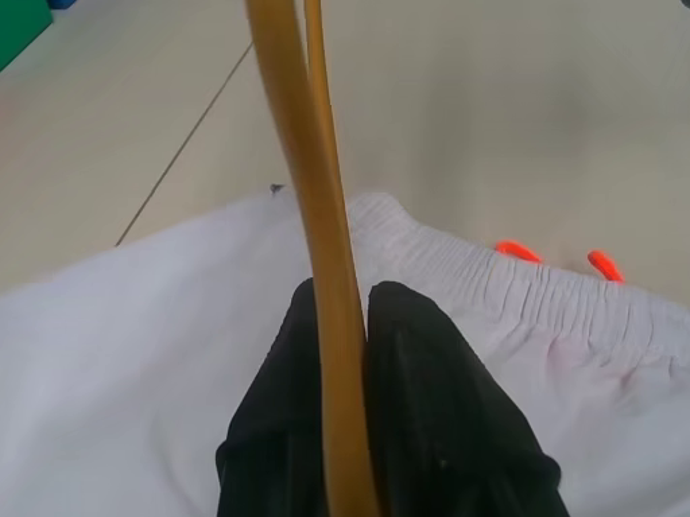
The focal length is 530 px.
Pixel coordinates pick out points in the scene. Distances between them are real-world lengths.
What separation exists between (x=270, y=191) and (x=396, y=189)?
0.241ft

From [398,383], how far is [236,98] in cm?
36.0

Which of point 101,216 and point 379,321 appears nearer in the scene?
point 379,321

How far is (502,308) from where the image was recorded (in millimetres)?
251

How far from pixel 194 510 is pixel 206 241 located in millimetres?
137

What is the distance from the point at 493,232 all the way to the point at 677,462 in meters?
0.132

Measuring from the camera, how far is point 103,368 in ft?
0.767

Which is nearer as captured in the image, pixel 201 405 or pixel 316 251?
pixel 316 251

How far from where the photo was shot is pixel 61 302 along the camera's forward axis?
261 mm

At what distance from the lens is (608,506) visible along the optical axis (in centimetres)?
19.3

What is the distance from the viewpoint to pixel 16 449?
0.211 metres

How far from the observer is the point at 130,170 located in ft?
1.113

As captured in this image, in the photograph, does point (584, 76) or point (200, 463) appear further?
point (584, 76)

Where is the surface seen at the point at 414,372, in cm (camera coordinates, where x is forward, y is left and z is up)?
(6.7, -0.9, -1.4)

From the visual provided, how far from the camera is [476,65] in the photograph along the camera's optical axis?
402 millimetres

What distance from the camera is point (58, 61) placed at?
0.446 m

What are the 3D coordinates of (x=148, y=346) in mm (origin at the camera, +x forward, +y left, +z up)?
(240, 90, -41)

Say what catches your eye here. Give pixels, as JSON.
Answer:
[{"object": "wire", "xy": [299, 108]}]
